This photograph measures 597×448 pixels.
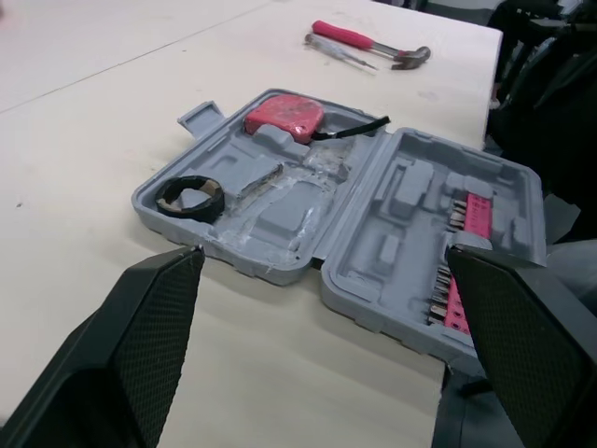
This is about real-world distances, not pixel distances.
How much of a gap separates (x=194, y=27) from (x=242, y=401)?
51.3cm

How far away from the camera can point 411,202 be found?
10.25 inches

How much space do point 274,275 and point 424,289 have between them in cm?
9.3

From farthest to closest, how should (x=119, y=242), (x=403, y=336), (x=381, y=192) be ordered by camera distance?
(x=381, y=192), (x=119, y=242), (x=403, y=336)

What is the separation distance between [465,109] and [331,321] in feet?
1.10

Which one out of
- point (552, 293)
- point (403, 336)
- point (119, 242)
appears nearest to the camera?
point (552, 293)

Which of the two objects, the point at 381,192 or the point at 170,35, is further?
the point at 170,35

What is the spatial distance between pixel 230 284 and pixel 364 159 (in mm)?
149

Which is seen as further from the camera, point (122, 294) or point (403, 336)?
point (403, 336)

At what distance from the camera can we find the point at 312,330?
198 mm

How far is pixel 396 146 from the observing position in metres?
0.31

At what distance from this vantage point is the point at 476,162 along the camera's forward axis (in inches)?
11.99

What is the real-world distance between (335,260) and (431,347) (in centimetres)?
6.6

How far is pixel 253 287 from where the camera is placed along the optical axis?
0.698 feet

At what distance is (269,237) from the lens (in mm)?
238

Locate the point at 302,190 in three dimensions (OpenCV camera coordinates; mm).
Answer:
(6, -27, 274)

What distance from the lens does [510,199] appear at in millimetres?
292

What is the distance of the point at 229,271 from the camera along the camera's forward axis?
0.722 ft

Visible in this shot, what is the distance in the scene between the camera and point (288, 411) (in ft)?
0.55

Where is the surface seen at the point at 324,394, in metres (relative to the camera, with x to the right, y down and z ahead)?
(0.014, 0.079, 0.176)

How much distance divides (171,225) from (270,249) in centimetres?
6.1

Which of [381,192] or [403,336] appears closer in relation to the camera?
[403,336]

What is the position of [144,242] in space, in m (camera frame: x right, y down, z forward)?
(-0.092, 0.009, 0.226)
